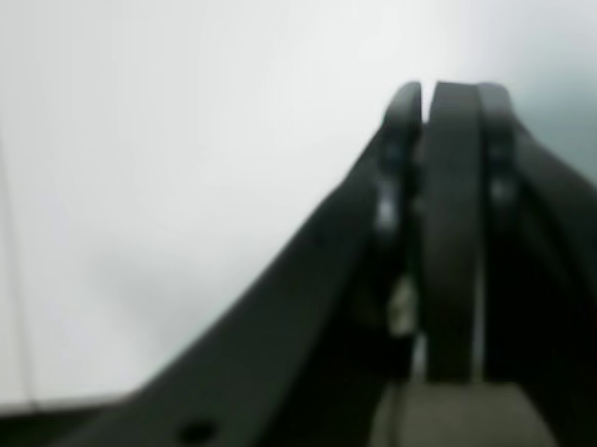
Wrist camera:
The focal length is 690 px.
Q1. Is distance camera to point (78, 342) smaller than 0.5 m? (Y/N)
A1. Y

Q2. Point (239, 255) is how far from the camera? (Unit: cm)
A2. 20.7 cm

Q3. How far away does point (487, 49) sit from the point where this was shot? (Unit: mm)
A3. 176 mm

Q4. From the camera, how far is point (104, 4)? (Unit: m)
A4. 0.206 m

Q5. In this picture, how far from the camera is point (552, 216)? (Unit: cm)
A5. 8.2 cm

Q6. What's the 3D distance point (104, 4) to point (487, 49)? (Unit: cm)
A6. 10.7 cm

